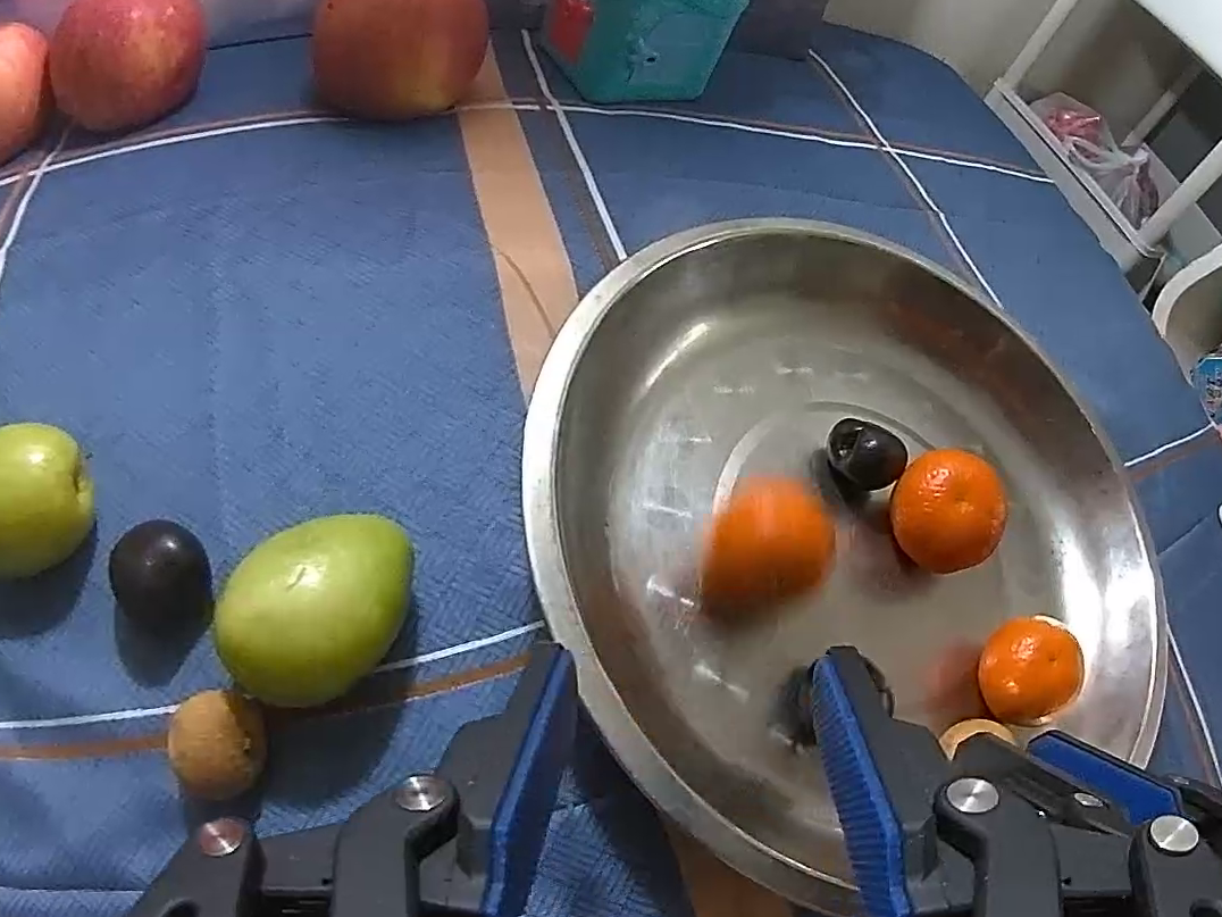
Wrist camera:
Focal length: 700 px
If the items were listed from top to bottom as they appear in the image, would the small brown fruit at (219, 741) come before the green mango at (312, 593)?
No
Which way would you flick the green mango at (312, 593), left or right from the camera's view, to shrink its gap to the blurred orange at (766, 548)?
Right
From the camera's view, does putting your hand on the left side of the blurred orange at (766, 548) and pushing move the blurred orange at (766, 548) toward the dark plum at (158, 568)?
No
